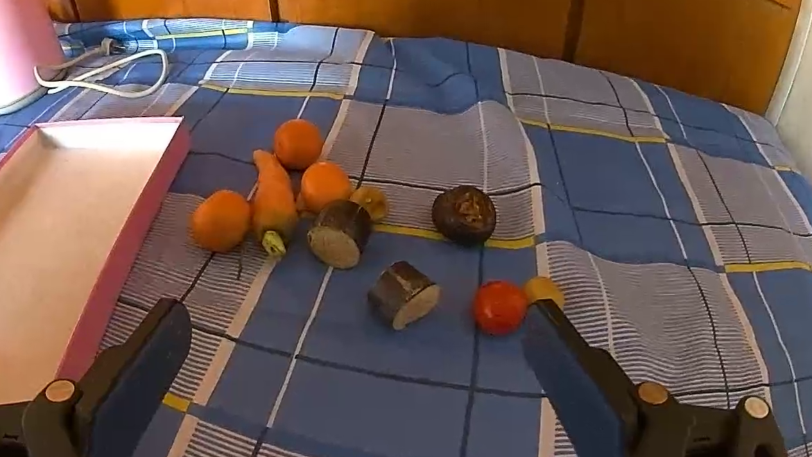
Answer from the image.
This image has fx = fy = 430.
To check whether a tray fits between them, you run a ruler from the carrot toward the small yellow fruit located at (543, 288). Which way in the picture does it point, left or right?
[1] right
[2] left
[1]
If a scanner bar swept this photo starting at its right side, which would it pass over later, the carrot or the red tomato located at (497, 307)?
[1] the red tomato
[2] the carrot
[2]
Trimming the image upward from its lower edge, which of the carrot or the red tomato located at (497, 307) is the first to be trimmed off?
[1] the red tomato
[2] the carrot
[1]
